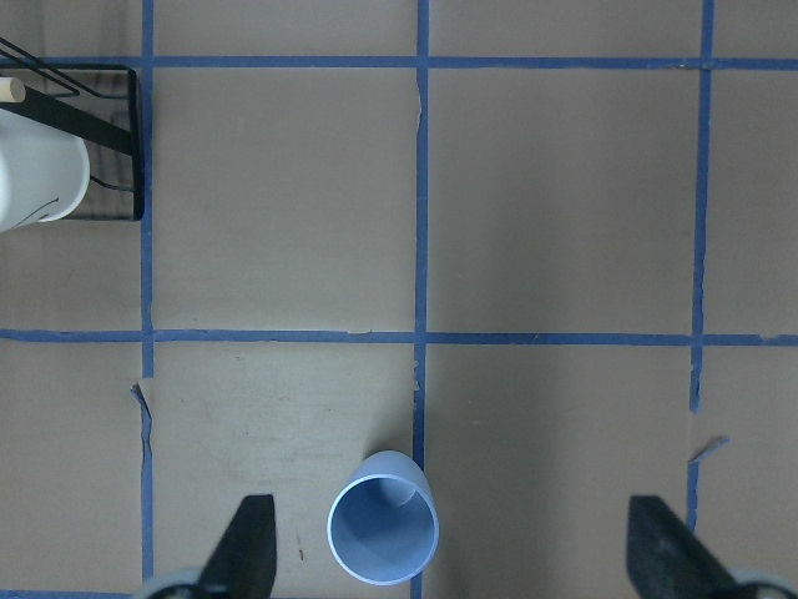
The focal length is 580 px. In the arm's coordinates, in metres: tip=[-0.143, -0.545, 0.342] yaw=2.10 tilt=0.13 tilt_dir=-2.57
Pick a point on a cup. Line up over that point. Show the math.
Cup: pixel (383, 529)
Going straight down, the gripper lands at: (422, 373)
Error right in the image ≈ -0.036 m
Error up in the image ≈ -0.124 m
Image right, in the arm's axes = (cos(yaw), sin(yaw)) = (cos(2.10), sin(2.10)) = (-0.505, 0.863)
Image up, in the arm's axes = (-sin(yaw), cos(yaw)) = (-0.863, -0.505)
Move = error right × image right + error up × image up = -0.036 × (-0.505, 0.863) + (-0.124) × (-0.863, -0.505) = (0.125, 0.032) m
Target = tip + move = (-0.143, -0.545) + (0.125, 0.032) = (-0.018, -0.513) m
Length of the move = √(0.125² + 0.032²) = 0.129 m
Lined up before the move (within 0.02 m)? 0.129 ≥ 0.02, so no
